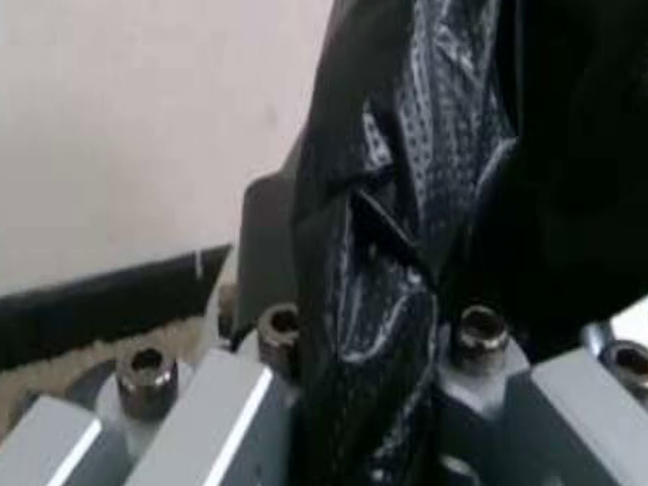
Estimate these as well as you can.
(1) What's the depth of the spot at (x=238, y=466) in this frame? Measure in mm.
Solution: approx. 84 millimetres
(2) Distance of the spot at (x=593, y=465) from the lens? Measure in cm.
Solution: approx. 8.1 centimetres
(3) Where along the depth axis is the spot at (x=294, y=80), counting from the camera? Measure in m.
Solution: approx. 0.546 metres
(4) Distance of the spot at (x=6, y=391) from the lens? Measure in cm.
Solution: approx. 52.1 centimetres
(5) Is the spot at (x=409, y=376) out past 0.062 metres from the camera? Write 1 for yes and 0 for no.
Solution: 1
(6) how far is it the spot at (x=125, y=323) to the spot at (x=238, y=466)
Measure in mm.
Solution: approx. 516 millimetres
